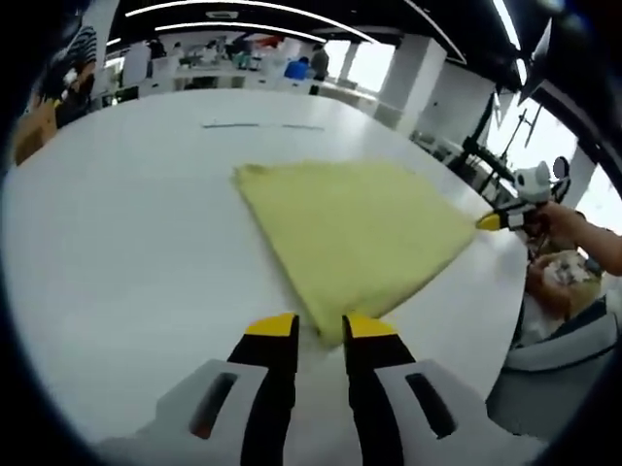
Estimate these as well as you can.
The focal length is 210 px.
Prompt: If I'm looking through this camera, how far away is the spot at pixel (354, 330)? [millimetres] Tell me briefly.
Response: The camera is 93 millimetres from the spot at pixel (354, 330).

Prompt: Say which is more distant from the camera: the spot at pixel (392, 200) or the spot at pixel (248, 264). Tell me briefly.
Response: The spot at pixel (392, 200) is deeper.

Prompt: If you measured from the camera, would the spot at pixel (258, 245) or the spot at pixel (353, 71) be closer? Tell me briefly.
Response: That's the spot at pixel (258, 245).

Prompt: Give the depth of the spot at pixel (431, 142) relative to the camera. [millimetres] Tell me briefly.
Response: Estimated at 2730 millimetres.

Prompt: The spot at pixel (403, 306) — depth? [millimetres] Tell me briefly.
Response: About 162 millimetres from the camera.

